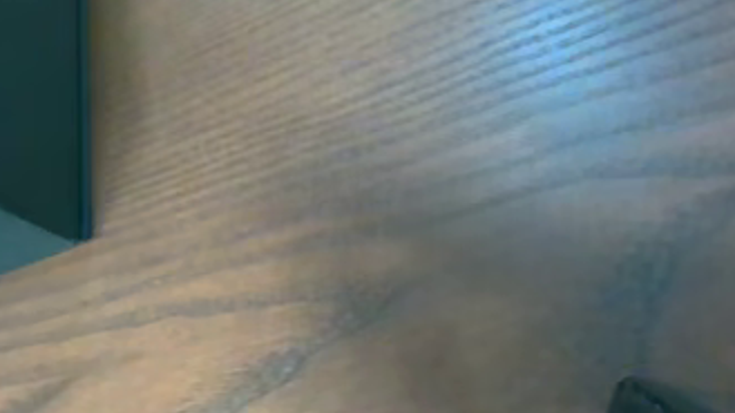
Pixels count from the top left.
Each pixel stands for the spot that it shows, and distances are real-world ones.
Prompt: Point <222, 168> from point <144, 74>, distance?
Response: 6.0 cm

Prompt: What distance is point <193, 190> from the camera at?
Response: 23.4 cm

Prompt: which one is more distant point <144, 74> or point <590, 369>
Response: point <144, 74>

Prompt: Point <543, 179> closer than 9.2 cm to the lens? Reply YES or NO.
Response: NO

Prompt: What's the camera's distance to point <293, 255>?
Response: 21.2 cm

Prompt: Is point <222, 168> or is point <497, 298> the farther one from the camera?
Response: point <222, 168>

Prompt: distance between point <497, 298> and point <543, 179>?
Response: 3.3 cm

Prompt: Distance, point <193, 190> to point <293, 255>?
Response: 4.6 cm

